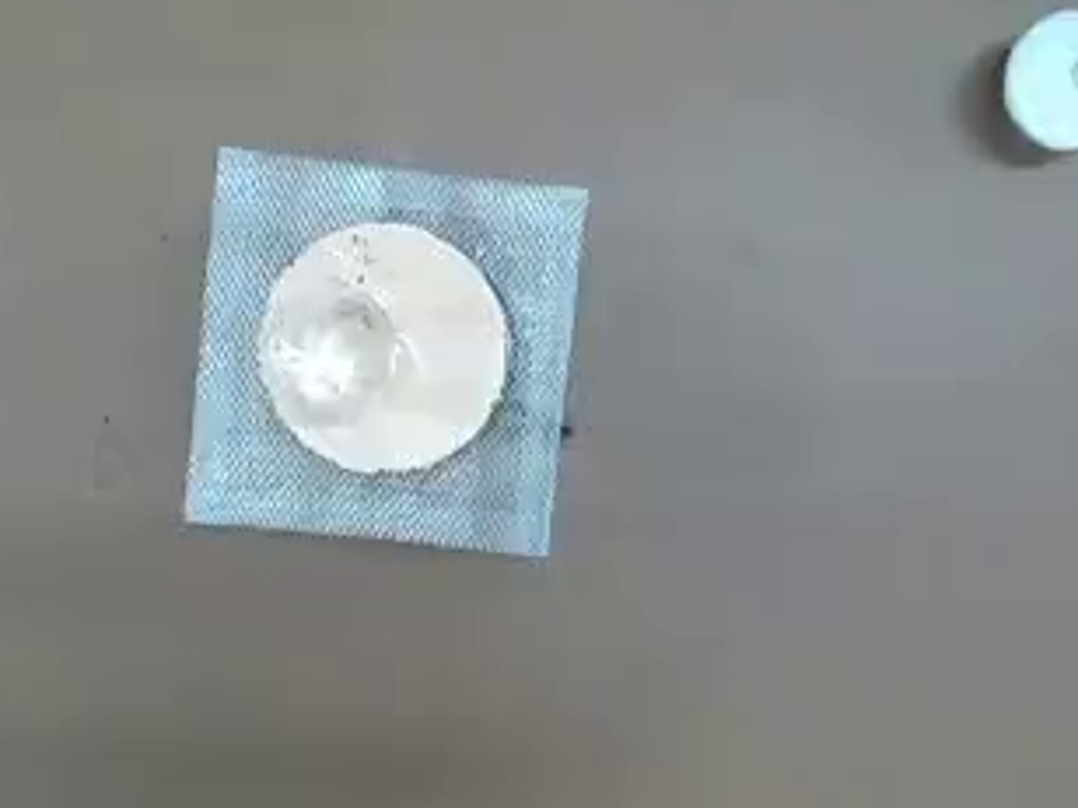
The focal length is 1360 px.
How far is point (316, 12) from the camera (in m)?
0.563
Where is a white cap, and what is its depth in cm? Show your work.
Position in the image: (1072, 68)
Edge pixels: (1071, 12), (1071, 152)
Size in the image = 152 - 12 = 140 px
Real size ≈ 5.2 cm
Depth = focal length × real size / size in the image = 1360 × 5.2 / 140 = 50.5 cm
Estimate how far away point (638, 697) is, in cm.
60.5
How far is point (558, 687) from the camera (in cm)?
60.5
